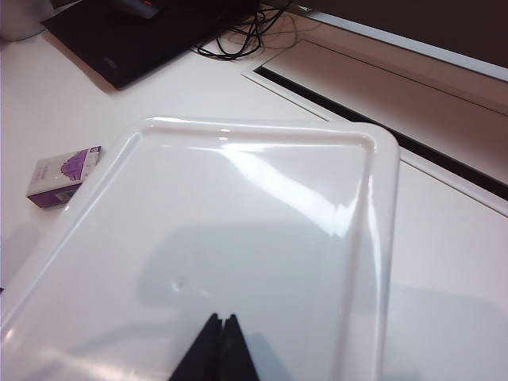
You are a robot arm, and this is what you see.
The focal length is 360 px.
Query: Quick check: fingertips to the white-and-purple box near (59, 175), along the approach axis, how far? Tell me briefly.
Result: 269 millimeters more.
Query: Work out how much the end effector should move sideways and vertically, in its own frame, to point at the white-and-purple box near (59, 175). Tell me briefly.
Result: It's 208 millimeters to the left and 106 millimeters down.
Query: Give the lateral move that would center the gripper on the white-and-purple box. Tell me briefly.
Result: 208 millimeters to the left or so.
